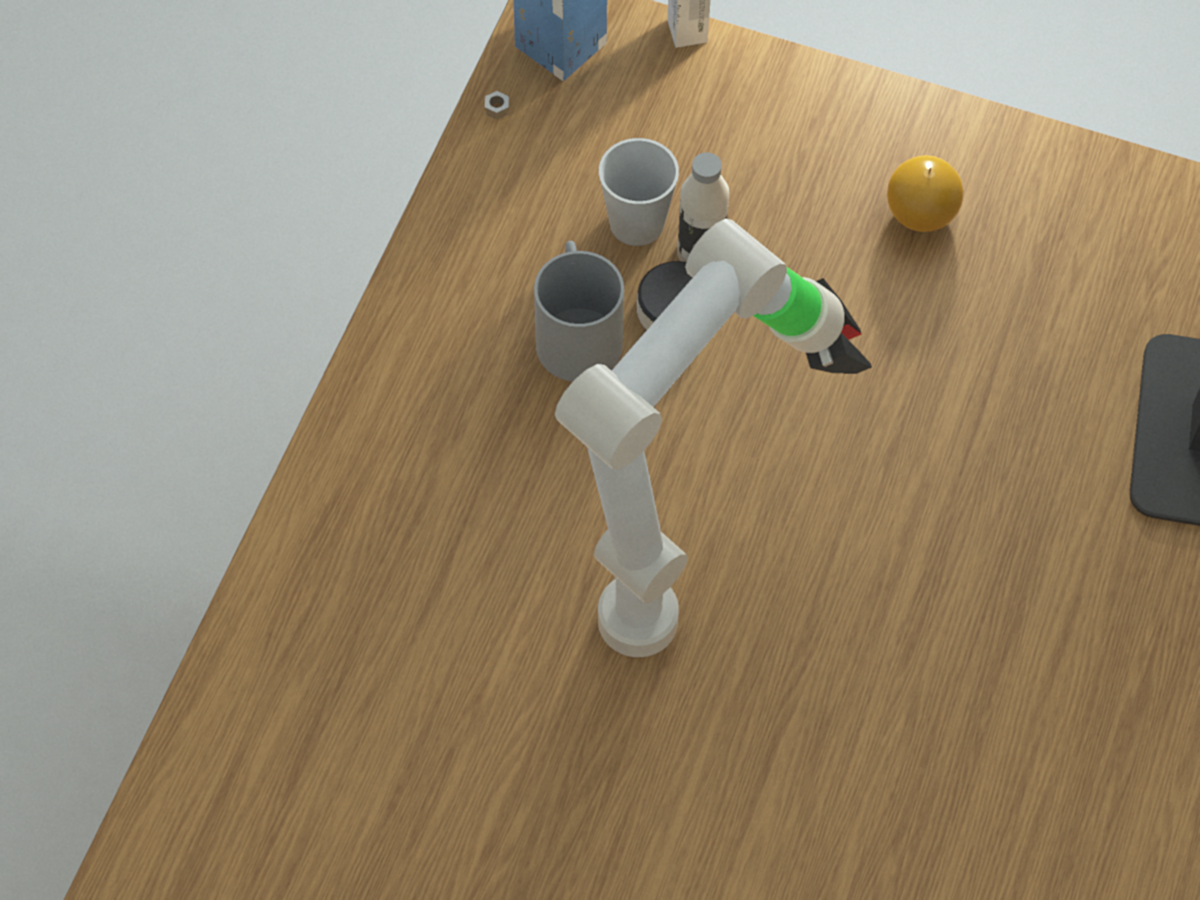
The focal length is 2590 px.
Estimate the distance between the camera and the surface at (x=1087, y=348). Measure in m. 2.73 m
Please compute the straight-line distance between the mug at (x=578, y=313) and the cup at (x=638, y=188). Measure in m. 0.16 m
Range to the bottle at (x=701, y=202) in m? 2.67 m
